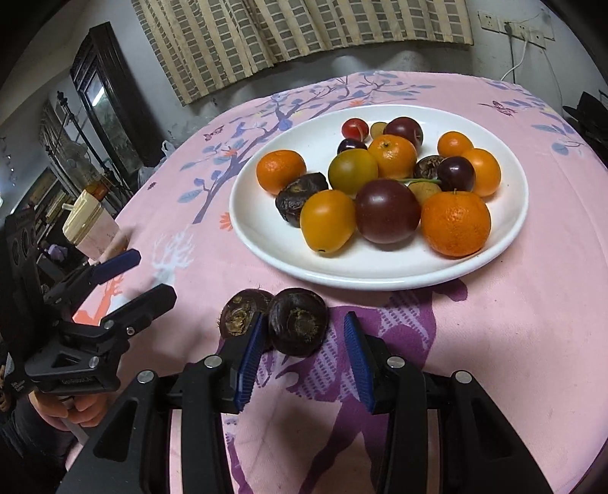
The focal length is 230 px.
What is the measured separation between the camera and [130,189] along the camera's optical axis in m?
1.515

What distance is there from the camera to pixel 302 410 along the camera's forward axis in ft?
0.349

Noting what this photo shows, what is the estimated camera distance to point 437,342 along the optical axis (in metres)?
0.104

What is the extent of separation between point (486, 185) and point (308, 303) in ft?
0.482

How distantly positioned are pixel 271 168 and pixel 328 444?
203 millimetres

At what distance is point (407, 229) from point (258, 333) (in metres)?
0.098

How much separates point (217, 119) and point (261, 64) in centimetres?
34.0

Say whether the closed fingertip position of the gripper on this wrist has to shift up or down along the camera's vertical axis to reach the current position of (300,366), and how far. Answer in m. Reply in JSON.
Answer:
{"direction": "down", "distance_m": 0.025}

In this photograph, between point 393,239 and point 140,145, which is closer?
point 393,239

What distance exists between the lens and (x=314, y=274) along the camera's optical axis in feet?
0.374

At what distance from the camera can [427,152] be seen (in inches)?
7.59

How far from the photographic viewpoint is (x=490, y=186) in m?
0.122

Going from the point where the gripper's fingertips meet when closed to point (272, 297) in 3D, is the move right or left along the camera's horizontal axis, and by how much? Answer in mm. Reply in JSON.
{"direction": "left", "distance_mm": 22}

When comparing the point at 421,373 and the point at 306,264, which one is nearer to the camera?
the point at 421,373

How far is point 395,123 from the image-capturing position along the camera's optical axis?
18.1 centimetres

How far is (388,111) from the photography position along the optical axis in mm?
232

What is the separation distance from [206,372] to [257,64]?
38.57 inches

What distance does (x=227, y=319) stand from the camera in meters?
0.133

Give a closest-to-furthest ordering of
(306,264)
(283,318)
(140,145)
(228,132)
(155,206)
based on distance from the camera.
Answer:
1. (283,318)
2. (306,264)
3. (155,206)
4. (228,132)
5. (140,145)

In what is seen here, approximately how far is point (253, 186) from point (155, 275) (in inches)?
5.81

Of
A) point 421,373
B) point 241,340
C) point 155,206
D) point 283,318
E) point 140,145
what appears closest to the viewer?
point 421,373

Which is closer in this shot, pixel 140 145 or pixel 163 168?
pixel 163 168

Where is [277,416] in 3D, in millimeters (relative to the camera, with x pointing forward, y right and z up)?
(108, -15, -87)

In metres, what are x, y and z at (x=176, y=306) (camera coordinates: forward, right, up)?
(0.183, -0.115, -0.043)

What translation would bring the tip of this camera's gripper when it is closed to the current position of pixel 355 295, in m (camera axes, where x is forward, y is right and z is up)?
(0.007, 0.029, 0.015)

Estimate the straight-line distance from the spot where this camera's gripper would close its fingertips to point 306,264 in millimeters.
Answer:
37

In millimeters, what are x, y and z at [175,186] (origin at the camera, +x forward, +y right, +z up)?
(356, -231, 129)
